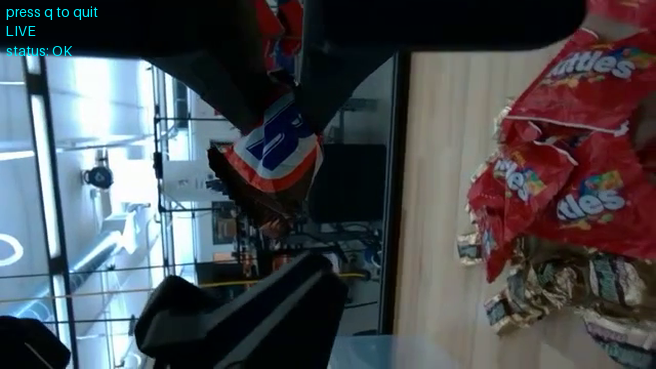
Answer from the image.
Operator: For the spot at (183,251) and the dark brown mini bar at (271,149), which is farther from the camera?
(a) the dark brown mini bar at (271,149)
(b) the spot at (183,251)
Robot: b
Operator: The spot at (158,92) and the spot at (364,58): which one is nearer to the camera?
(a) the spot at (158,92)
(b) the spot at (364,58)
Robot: b
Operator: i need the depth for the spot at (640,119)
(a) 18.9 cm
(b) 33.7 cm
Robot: a
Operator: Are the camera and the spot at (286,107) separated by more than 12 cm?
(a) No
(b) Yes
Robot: a
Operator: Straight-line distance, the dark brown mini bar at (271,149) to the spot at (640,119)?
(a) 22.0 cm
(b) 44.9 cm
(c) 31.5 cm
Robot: a
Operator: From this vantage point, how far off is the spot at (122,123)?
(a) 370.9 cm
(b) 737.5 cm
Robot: a
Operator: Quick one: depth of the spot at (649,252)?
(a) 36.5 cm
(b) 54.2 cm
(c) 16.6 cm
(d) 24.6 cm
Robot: c
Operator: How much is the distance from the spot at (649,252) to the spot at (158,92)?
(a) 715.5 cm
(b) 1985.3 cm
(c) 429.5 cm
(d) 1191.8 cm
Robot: c
